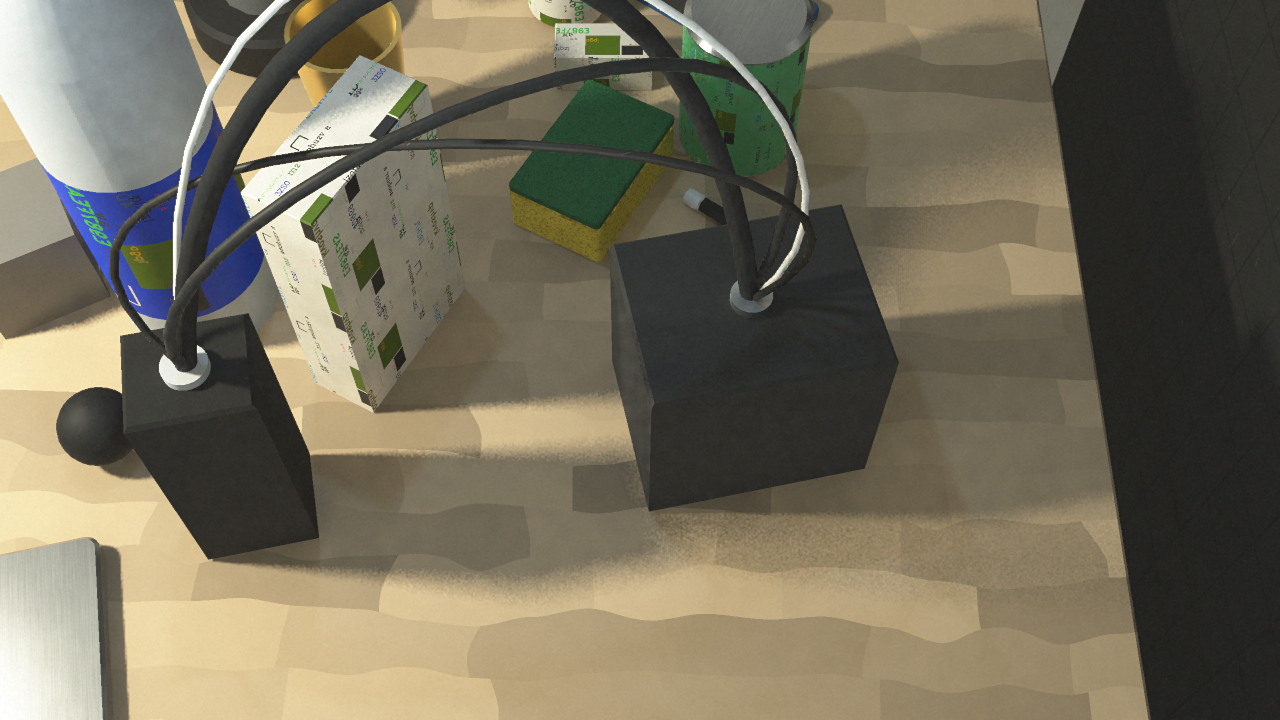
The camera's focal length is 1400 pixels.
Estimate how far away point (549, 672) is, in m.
0.715
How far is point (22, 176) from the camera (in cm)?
79.6
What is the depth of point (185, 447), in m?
0.640
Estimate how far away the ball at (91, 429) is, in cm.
76.4
